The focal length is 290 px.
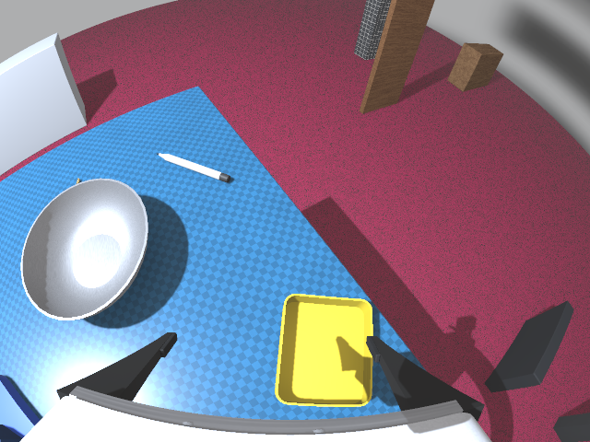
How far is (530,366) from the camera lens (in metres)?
0.74

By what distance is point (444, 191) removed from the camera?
59.93 inches

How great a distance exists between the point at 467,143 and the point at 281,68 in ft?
5.04

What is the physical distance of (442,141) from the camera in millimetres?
1788

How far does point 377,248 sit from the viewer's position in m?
1.28

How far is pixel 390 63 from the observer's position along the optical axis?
1.55 metres

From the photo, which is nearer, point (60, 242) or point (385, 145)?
point (60, 242)

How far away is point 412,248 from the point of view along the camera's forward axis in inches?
51.00

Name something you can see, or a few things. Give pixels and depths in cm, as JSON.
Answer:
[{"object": "bowl", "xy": [85, 250], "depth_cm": 32.1}, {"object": "marker", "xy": [195, 167], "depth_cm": 40.6}, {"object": "tray", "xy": [324, 352], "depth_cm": 29.3}]

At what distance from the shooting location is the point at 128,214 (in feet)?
1.11

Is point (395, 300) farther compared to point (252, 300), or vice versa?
point (395, 300)

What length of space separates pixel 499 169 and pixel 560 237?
2.258 ft

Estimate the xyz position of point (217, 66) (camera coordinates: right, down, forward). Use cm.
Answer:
(-61.9, -122.8, 203.1)

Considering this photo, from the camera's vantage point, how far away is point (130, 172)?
40.3cm

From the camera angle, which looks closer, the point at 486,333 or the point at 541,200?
the point at 486,333

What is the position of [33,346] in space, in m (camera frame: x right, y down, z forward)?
(-0.337, 0.162, 0.241)

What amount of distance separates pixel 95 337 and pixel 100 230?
14.7cm

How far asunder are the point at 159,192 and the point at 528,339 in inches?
58.24
